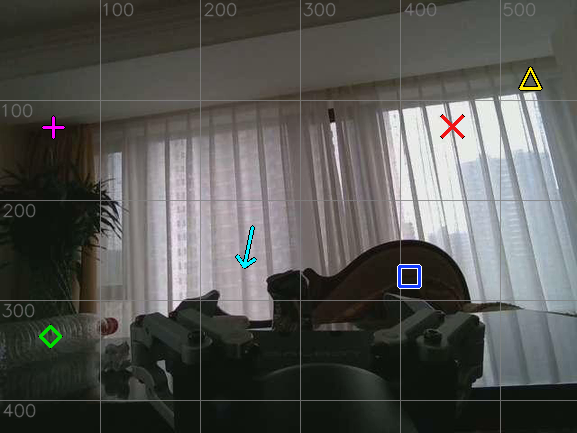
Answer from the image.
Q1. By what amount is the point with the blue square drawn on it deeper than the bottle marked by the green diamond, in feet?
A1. 4.1

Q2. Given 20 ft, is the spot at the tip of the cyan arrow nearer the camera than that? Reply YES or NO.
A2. YES

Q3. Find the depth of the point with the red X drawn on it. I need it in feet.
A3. 8.5

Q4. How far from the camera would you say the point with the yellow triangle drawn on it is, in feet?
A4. 8.5

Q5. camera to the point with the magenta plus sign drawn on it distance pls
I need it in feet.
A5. 9.2

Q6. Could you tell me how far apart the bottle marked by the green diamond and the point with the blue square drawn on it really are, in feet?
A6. 5.3

